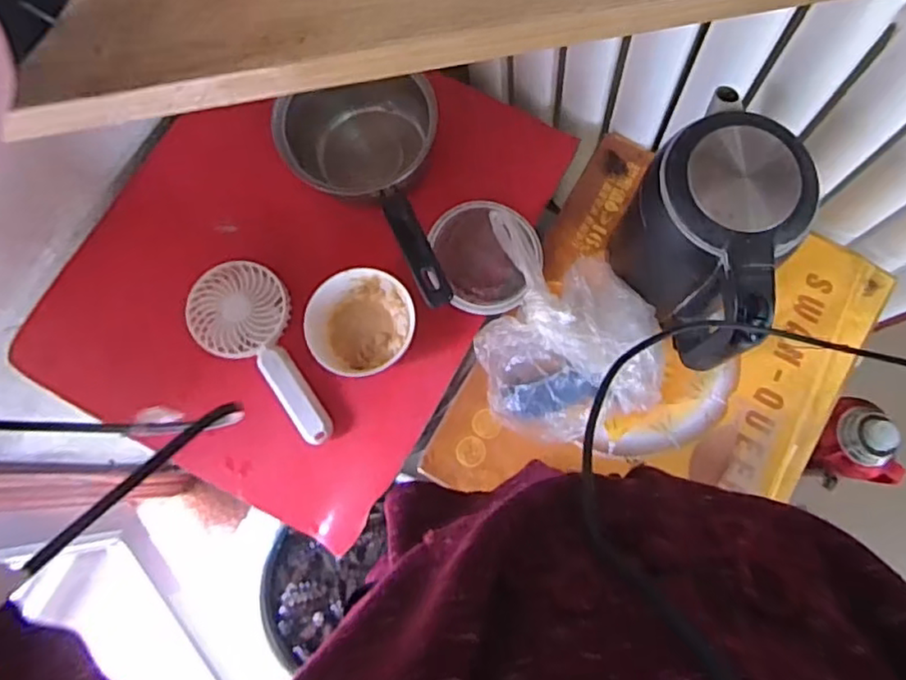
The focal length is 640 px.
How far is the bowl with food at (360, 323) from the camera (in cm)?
67.7
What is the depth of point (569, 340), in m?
0.584
